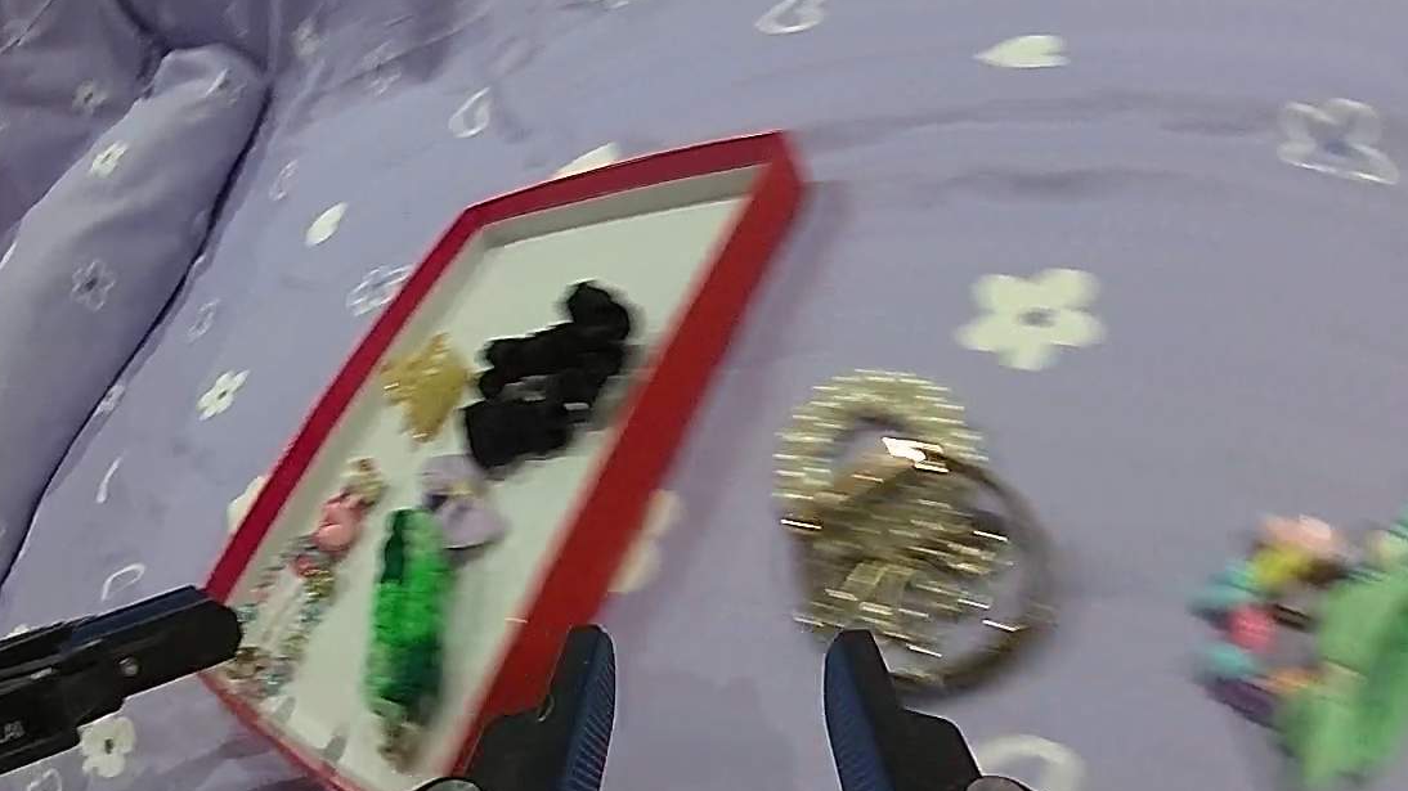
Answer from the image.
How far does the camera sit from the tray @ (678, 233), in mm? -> Maybe 343 mm.
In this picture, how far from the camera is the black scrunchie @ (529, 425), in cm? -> About 28.2 cm from the camera.
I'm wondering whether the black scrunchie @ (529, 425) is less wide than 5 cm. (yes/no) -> No.
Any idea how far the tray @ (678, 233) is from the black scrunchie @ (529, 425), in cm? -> 11.8 cm or so.
